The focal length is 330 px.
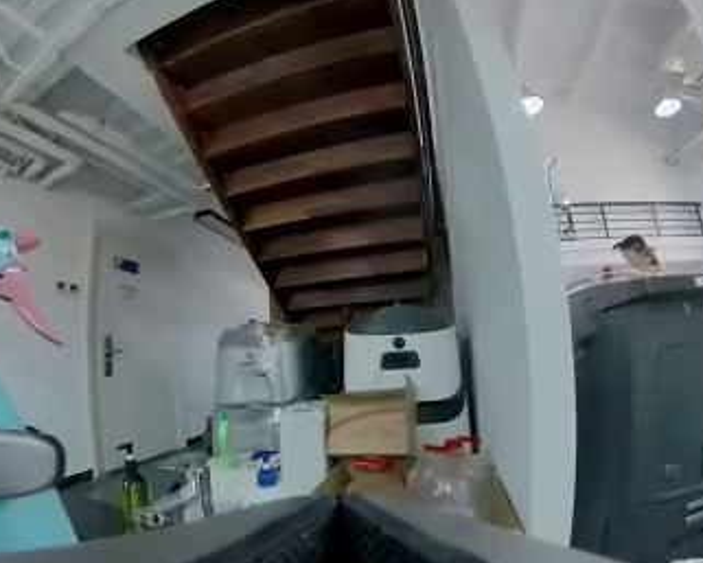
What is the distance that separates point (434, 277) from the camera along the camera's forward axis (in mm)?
2337

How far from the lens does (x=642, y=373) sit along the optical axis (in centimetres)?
63.6

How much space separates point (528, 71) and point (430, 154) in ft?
14.05

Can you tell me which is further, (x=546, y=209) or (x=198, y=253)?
(x=198, y=253)

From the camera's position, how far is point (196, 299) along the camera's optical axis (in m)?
3.37

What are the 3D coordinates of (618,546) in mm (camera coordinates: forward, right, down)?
(534, 691, 640)

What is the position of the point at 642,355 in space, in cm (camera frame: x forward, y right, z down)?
(64.3, 71.5, 15.6)

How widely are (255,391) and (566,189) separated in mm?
6950

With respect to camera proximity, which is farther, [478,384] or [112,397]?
[112,397]

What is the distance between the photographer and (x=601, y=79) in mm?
4437

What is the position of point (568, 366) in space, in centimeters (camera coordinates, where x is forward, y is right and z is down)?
(58.5, 44.1, 16.0)

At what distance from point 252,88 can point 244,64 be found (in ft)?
0.52

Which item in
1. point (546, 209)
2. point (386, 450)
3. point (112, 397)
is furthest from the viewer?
point (112, 397)

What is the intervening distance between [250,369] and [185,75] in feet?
5.20

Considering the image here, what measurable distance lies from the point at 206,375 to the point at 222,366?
200.2 cm

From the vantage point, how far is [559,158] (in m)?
6.00

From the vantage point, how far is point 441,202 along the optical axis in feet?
8.26

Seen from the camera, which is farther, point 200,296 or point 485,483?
point 200,296

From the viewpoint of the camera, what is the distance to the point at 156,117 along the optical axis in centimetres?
180.7

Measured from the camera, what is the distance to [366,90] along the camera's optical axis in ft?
5.35

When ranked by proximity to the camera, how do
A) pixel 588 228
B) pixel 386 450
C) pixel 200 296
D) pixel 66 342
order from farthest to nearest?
pixel 588 228 → pixel 200 296 → pixel 66 342 → pixel 386 450

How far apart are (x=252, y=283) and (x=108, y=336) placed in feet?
6.97

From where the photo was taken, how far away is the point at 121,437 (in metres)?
2.21
